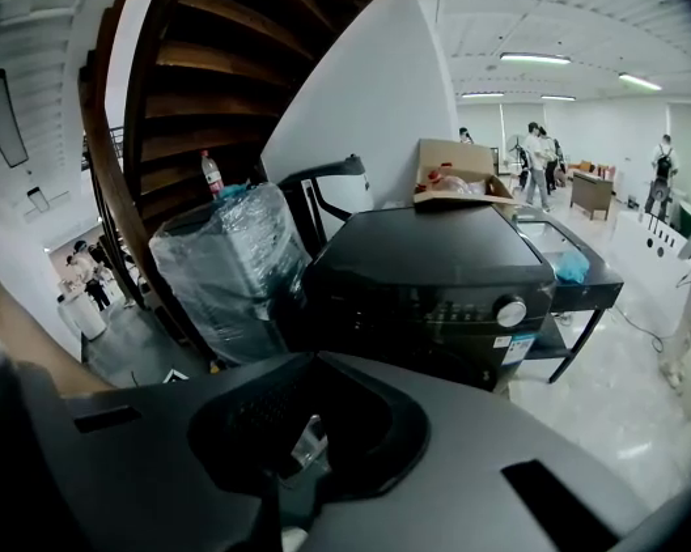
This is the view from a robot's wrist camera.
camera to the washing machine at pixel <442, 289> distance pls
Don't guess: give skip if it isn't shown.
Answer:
About 374 mm.
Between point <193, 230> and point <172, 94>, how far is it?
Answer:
roughly 837 mm
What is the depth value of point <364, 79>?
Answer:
Approximately 1076 mm.
